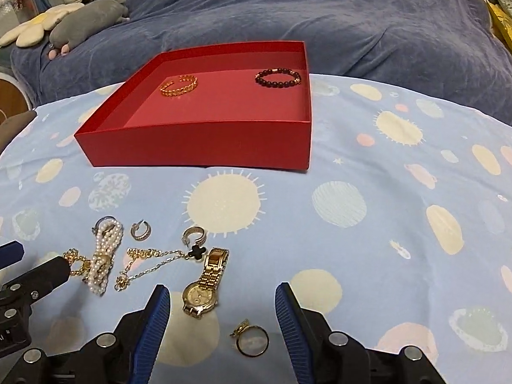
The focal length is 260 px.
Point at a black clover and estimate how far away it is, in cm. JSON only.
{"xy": [169, 261], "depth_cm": 19.1}
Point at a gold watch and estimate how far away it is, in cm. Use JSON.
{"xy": [205, 285], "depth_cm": 17.0}
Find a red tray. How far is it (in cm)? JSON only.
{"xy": [199, 147], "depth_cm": 22.6}
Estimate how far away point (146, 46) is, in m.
0.74
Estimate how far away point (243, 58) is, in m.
0.35
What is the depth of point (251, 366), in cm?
13.9
